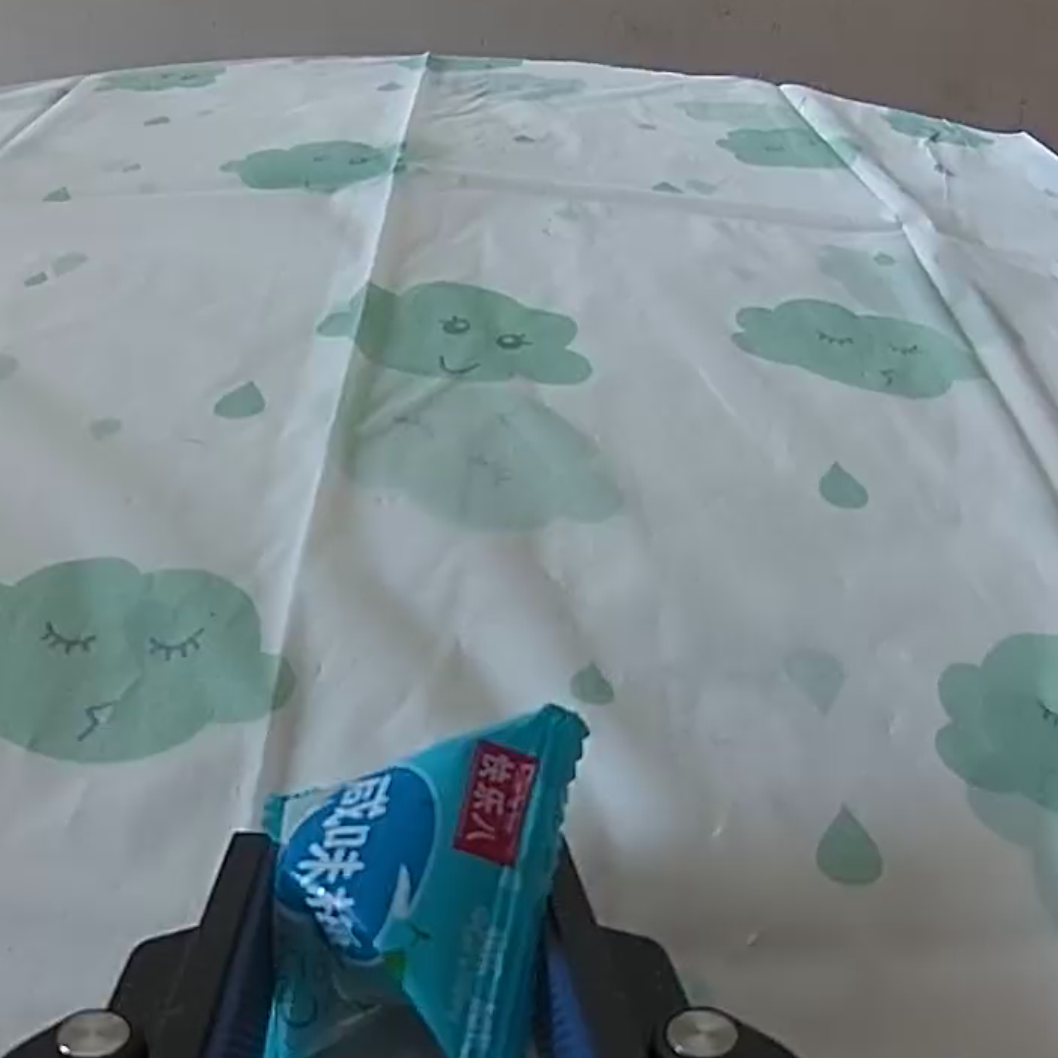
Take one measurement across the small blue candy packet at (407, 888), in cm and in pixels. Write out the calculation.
Real size ≈ 3.1 cm
Opposite edges: (272, 884), (548, 893)
Size in pixels = sqrt((548 - 272)^2 + (893 - 884)^2) = 276 px
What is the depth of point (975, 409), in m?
0.20
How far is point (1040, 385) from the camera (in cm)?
20.6
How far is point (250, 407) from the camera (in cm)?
20.2
